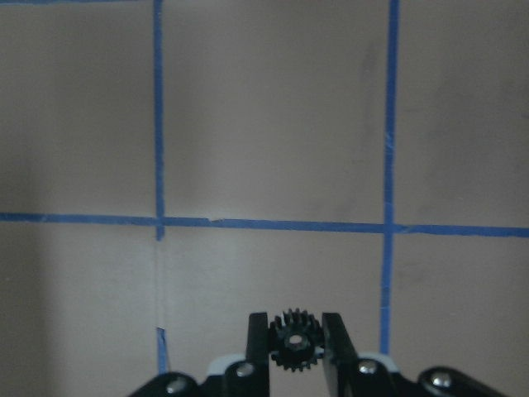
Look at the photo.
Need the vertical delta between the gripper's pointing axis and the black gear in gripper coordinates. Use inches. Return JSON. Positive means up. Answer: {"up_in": 0.3}
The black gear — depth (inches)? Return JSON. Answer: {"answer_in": 5.7}
